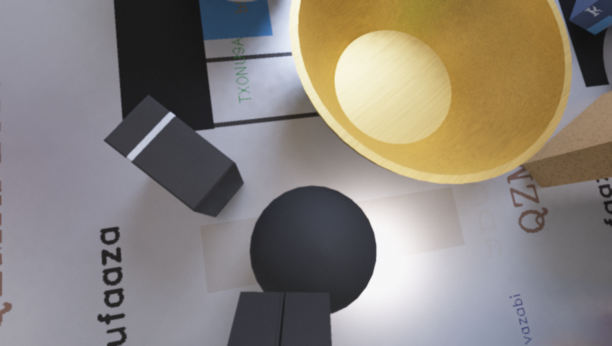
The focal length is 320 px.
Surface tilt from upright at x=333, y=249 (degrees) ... 81
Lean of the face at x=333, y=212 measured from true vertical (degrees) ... 54
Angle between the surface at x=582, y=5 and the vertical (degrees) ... 0
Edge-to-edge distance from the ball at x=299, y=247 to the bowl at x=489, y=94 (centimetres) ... 2.2
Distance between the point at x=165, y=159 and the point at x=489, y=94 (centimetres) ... 19.9
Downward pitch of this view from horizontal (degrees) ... 77
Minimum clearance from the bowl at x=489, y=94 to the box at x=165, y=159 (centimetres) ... 4.5
